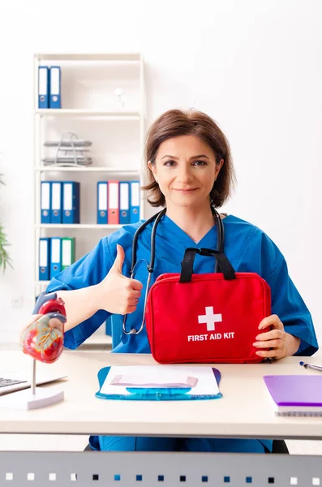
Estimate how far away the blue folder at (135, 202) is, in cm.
439.1
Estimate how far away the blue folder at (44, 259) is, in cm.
439.8
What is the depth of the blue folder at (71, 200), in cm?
443.4
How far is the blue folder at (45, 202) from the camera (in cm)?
442.2
